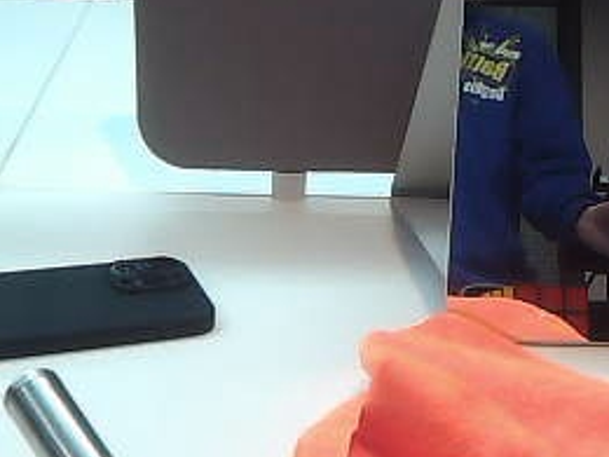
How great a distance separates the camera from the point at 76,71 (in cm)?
102.7

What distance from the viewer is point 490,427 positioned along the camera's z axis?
390mm

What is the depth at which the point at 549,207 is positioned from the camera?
0.537 m

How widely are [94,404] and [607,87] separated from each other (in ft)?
0.948

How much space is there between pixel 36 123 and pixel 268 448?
50.9cm

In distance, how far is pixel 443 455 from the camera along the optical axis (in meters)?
0.383

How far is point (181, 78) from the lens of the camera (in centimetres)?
68.4

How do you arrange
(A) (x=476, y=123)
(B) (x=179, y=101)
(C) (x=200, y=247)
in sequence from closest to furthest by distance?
(A) (x=476, y=123), (C) (x=200, y=247), (B) (x=179, y=101)

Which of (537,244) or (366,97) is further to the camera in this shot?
(366,97)

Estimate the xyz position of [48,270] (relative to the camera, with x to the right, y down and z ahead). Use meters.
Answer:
(-0.139, 0.023, 0.574)

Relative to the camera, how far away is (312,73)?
68.9cm

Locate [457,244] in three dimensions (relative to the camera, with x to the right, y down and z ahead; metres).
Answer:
(0.077, 0.008, 0.538)

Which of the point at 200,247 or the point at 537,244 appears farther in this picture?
the point at 200,247

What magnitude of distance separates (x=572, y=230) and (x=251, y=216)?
9.00 inches

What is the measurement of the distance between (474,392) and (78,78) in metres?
0.690

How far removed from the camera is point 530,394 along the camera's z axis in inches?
16.86

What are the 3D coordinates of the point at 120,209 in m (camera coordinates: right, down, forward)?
(-0.120, -0.012, 0.691)

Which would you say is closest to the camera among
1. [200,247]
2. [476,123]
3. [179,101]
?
[476,123]

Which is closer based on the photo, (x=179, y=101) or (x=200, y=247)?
(x=200, y=247)

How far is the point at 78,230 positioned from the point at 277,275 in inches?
5.31

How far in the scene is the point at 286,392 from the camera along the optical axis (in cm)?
48.1

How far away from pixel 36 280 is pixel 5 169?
0.221 meters

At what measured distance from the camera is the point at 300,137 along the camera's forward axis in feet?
2.313
